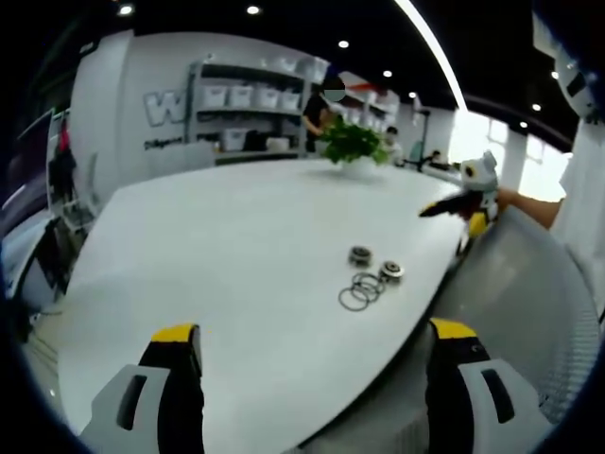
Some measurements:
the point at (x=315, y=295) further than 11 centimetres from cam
Yes
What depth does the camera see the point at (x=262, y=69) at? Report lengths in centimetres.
171.8 centimetres
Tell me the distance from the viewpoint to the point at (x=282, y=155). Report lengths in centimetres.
294.2 centimetres
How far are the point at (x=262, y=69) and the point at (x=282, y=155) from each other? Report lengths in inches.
55.6 inches
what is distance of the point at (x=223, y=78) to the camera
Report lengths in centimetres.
184.9 centimetres
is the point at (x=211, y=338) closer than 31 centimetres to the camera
Yes
